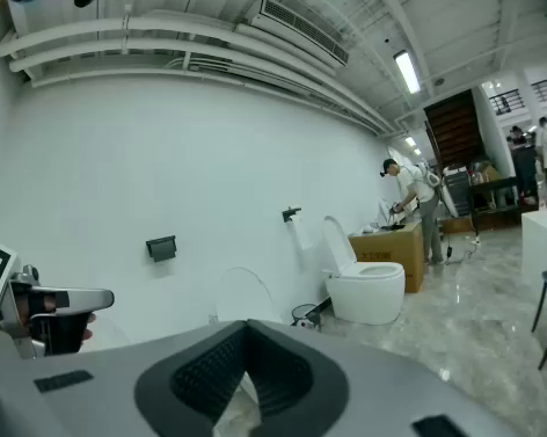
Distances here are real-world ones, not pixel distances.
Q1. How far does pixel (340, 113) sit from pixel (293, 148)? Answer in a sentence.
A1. That's roughly 5.0ft.

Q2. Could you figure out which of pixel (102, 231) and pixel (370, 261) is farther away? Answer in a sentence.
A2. Pixel (370, 261) is the more distant one.

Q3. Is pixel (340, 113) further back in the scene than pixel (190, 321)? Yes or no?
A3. yes

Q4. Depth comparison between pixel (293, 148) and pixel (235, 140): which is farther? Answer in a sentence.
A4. Pixel (293, 148) lies farther out.

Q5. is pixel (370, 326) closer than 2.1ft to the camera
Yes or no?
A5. no

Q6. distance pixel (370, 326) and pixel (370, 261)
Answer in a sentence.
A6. The distance is about 2.5ft.

